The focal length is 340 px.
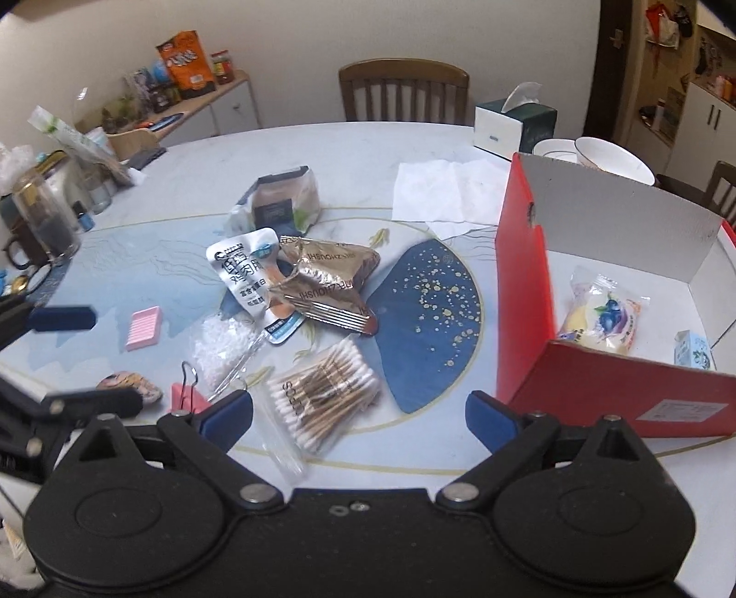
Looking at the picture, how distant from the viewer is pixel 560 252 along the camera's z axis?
12.85 inches

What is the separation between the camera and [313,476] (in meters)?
0.215

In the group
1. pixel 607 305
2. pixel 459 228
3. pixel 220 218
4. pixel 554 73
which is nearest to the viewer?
pixel 607 305

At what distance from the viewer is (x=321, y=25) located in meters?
0.862

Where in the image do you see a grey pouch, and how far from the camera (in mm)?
[281,203], 345 mm

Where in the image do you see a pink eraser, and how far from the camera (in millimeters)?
[144, 328], 303 millimeters

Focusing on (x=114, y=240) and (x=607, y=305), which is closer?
(x=607, y=305)

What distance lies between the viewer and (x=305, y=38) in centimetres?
90.3

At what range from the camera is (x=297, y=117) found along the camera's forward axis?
46.15 inches

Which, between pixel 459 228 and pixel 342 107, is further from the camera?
pixel 342 107

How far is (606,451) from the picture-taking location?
0.068 metres

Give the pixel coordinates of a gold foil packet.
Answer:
(322, 285)

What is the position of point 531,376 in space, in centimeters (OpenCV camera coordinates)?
(9.0, 3.3, 16.5)

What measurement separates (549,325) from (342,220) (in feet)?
0.954

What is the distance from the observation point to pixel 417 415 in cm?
23.8

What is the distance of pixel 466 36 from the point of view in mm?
830

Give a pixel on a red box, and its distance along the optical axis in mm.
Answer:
(525, 299), 200 mm

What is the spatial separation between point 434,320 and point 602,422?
215mm

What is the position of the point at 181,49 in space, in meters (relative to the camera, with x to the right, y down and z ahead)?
(-0.602, -0.881, 0.763)

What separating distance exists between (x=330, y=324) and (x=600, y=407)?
21.2cm

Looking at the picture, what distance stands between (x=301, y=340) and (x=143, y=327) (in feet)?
0.581

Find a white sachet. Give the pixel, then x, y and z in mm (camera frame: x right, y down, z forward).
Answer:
(251, 272), at (-100, -38, 299)

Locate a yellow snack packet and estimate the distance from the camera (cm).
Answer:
[598, 318], 21.6 cm
